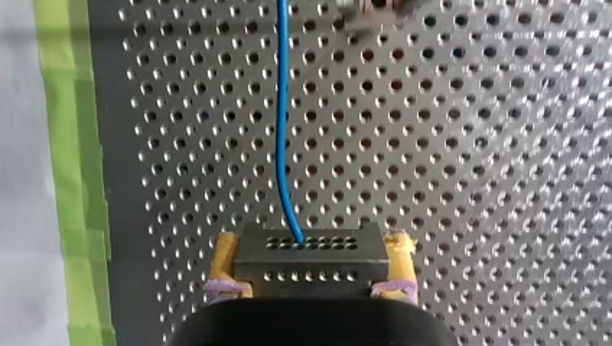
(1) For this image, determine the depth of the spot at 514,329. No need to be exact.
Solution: The spot at 514,329 sits about 33 centimetres away.
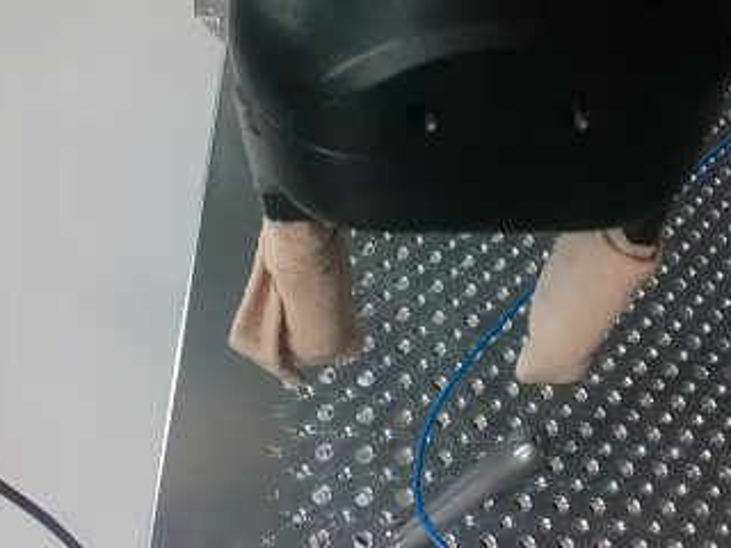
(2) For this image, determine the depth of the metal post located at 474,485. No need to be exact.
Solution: The metal post located at 474,485 sits about 22 centimetres away.
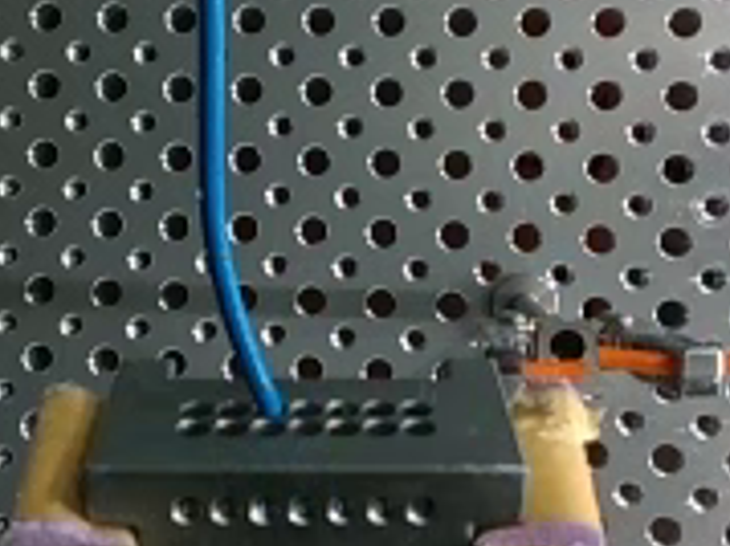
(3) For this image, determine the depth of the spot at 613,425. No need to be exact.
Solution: The spot at 613,425 sits about 34 centimetres away.
